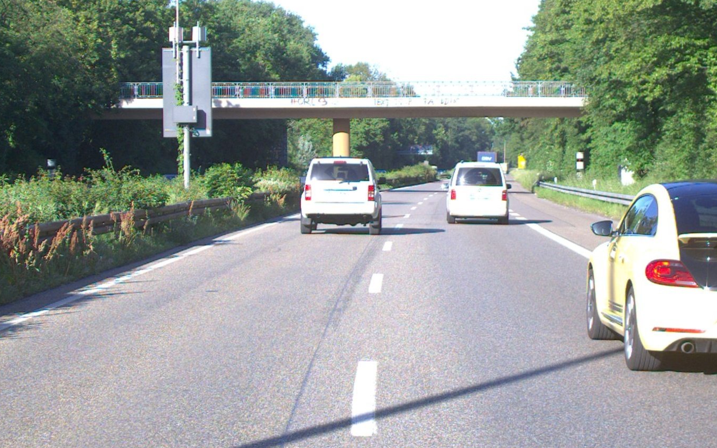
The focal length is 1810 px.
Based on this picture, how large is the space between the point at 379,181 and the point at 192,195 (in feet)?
13.7

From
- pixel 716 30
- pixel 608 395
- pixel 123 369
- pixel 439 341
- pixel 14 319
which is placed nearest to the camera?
pixel 608 395

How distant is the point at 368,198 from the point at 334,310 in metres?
21.3

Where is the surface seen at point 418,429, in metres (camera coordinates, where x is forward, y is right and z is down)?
(10.68, 0.35, 1.20)

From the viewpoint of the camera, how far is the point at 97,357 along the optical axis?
14259 mm

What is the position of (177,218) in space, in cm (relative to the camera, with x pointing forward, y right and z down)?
(3705, -370, -11)

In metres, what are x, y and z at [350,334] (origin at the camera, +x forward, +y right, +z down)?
(16.46, -0.07, 1.00)

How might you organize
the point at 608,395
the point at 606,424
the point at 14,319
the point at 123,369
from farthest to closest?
1. the point at 14,319
2. the point at 123,369
3. the point at 608,395
4. the point at 606,424

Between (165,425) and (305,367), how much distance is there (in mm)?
3232

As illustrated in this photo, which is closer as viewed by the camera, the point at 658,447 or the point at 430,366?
the point at 658,447

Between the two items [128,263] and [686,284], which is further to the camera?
[128,263]

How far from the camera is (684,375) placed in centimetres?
1275

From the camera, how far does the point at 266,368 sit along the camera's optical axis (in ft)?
45.0

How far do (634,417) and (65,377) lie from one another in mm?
4122

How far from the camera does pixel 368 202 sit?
40327 mm

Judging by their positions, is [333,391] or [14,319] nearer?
[333,391]

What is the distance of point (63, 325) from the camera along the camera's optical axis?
16877 mm

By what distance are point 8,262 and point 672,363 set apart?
8.99m

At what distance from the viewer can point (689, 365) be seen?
12.5 m

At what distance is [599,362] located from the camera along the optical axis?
571 inches

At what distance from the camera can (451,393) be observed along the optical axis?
1241cm

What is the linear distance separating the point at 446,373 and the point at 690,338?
6.49ft

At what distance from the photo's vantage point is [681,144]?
7427 cm
